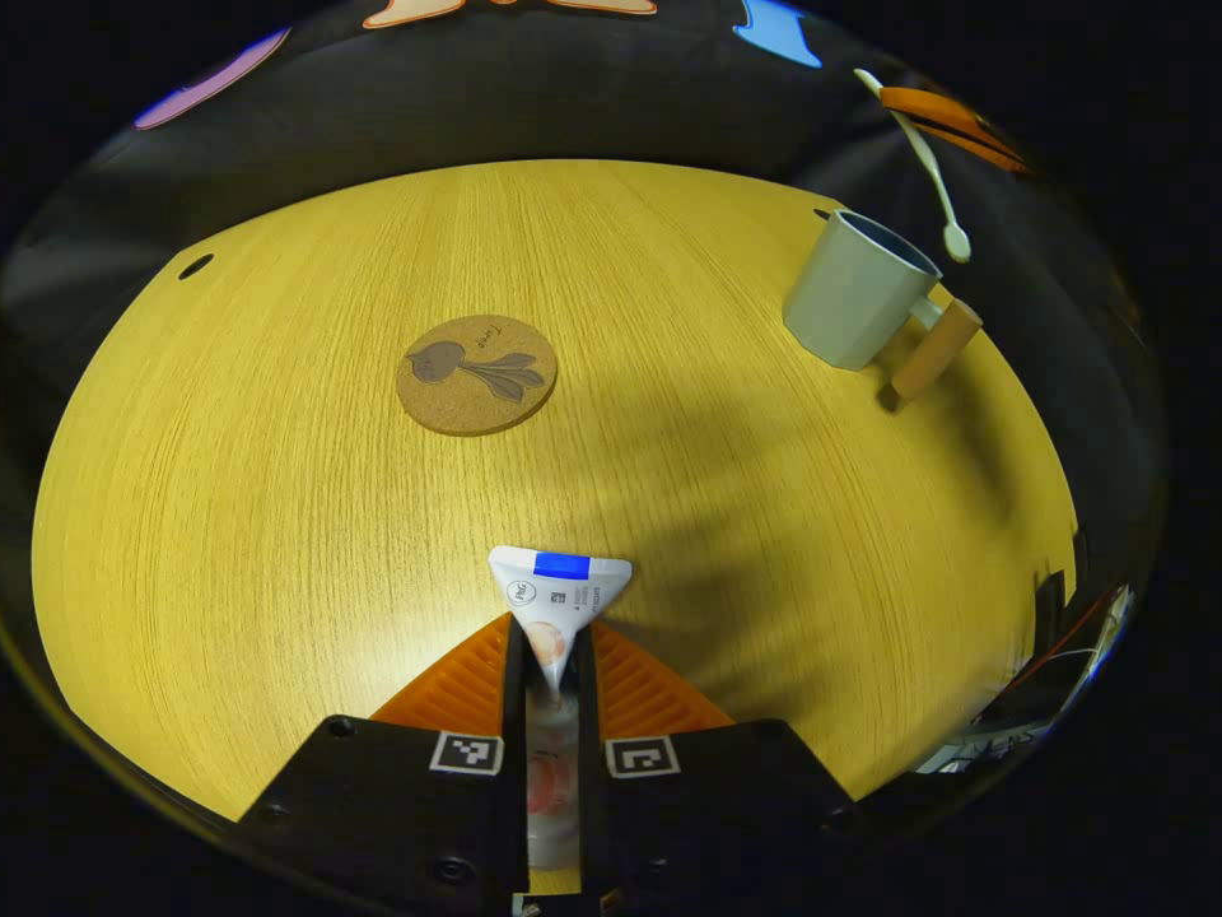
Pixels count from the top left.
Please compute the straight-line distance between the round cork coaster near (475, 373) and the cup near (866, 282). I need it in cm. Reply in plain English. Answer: About 23.2 cm apart.
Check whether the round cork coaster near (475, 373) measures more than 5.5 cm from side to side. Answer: yes
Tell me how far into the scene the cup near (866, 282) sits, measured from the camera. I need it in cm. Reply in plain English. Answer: It's about 16.0 cm away.
